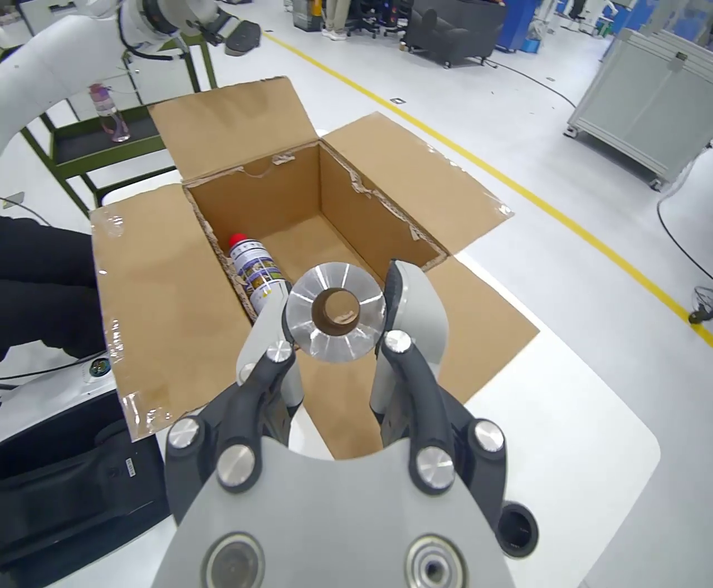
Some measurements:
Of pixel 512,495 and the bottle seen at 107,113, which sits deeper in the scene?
the bottle seen at 107,113
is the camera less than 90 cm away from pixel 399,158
yes
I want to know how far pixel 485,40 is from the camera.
311.1 cm
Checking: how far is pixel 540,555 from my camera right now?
27.5 cm
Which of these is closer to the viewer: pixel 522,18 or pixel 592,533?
pixel 592,533
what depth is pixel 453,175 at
37.5 cm
